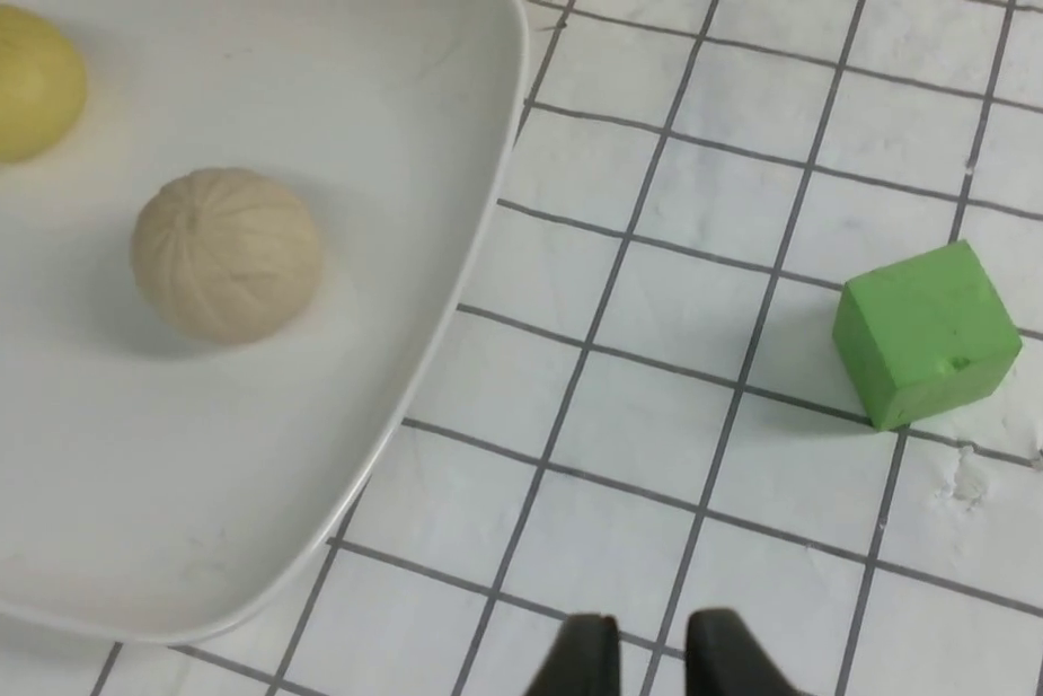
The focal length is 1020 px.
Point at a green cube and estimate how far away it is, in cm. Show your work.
Position in the image: (927, 333)
Opposite edges: (843, 366), (1004, 306)
Size in pixels = √((1004 − 843)² + (366 − 306)²) = 172 px
Real size ≈ 4.7 cm
Distance from the camera = focal length × real size ÷ size in pixels = 1020 × 4.7 ÷ 172 = 27.9 cm
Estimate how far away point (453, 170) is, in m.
0.33
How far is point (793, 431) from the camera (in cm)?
29.5
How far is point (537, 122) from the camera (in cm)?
34.6
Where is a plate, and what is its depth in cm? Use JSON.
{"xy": [88, 475], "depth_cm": 29.5}
